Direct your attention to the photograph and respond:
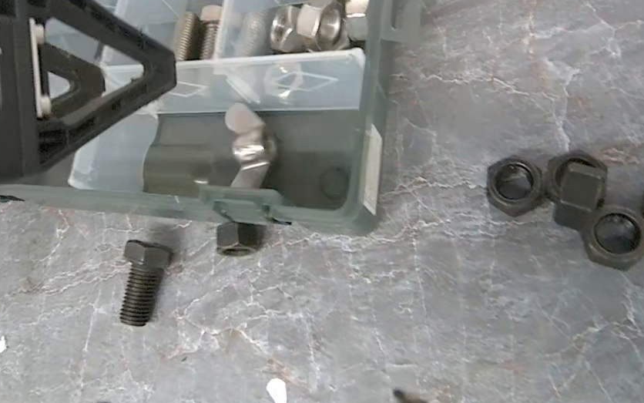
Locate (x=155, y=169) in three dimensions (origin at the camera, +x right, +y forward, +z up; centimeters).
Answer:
(-10.0, 30.4, 1.8)

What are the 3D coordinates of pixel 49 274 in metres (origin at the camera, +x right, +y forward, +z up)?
(-0.171, 0.316, -0.043)

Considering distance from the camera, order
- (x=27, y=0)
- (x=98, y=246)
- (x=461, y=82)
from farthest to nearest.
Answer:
(x=98, y=246) → (x=461, y=82) → (x=27, y=0)

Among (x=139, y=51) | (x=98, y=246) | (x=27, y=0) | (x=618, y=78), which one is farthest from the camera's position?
(x=98, y=246)

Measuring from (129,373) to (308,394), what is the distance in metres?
0.102

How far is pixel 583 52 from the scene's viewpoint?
0.244 m

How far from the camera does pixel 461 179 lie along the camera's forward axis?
0.247m

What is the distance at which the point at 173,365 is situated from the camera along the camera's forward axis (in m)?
0.272

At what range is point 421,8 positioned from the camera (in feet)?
0.903

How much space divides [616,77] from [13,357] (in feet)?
1.145

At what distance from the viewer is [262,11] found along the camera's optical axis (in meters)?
0.281

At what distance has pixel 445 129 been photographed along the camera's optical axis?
0.838ft

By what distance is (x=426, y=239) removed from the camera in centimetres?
24.6

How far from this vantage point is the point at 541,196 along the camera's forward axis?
226mm

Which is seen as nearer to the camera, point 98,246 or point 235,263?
point 235,263

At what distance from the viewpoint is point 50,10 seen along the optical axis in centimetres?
15.5

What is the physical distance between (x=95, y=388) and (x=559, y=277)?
23.3cm

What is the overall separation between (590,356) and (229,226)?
15.4 cm

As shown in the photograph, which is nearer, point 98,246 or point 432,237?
point 432,237

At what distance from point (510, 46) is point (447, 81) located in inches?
1.24

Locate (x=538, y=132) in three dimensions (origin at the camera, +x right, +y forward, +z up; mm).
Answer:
(93, 242, 30)

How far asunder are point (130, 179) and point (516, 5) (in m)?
0.221

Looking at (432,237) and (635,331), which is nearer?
(635,331)
